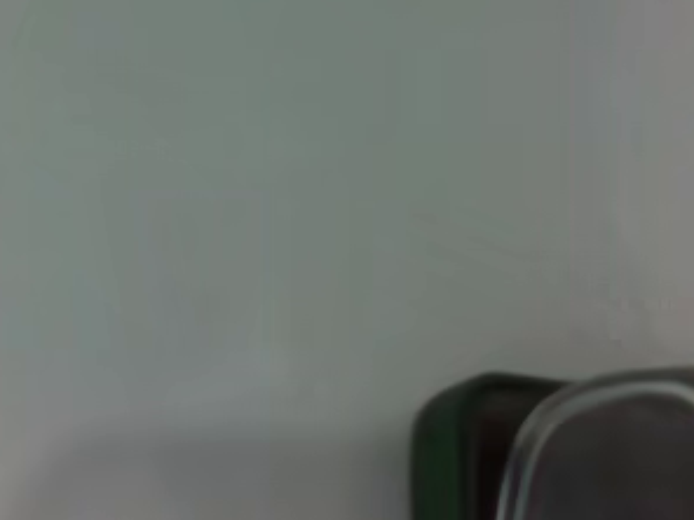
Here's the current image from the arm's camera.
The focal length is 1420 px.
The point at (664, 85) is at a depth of 28cm.
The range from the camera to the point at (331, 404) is 22cm.
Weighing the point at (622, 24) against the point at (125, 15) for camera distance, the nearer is the point at (125, 15).
